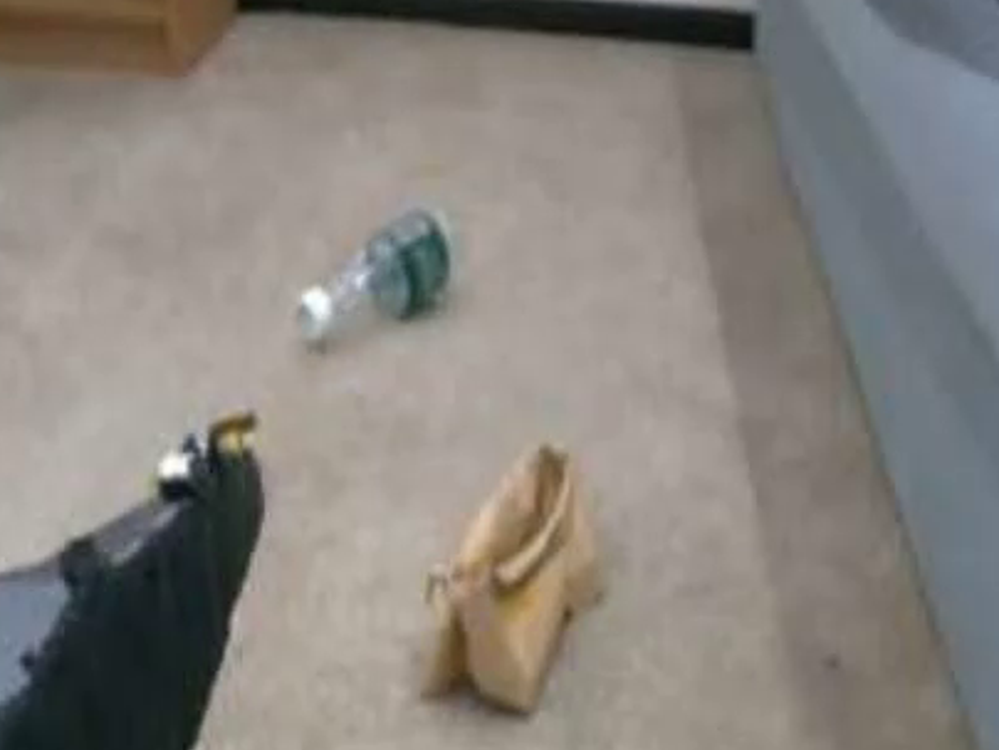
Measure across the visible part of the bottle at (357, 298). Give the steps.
Actual size ≈ 15.7 cm
Edges: (302, 333), (449, 241)
Size in pixels = √((449 − 302)² + (333 − 241)²) = 173 px
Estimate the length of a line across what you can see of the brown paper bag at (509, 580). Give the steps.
Actual size ≈ 7.8 cm
Edges: (462, 552), (568, 615)
Size in pixels = √((568 − 462)² + (615 − 552)²) = 123 px
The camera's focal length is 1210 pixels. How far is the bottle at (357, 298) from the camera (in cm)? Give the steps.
Depth = focal length × actual size ÷ size in pixels = 1210 × 15.7 ÷ 173 = 109.8 cm
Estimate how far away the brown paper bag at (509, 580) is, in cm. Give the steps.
Depth = focal length × actual size ÷ size in pixels = 1210 × 7.8 ÷ 123 = 76.7 cm
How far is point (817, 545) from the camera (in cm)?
89.8
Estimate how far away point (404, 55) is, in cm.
177.6
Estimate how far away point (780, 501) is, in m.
0.941
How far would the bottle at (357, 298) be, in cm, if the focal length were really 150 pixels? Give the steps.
Depth = focal length × actual size ÷ size in pixels = 150 × 15.7 ÷ 173 = 13.6 cm
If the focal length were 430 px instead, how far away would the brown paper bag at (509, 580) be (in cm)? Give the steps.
Depth = focal length × actual size ÷ size in pixels = 430 × 7.8 ÷ 123 = 27.3 cm
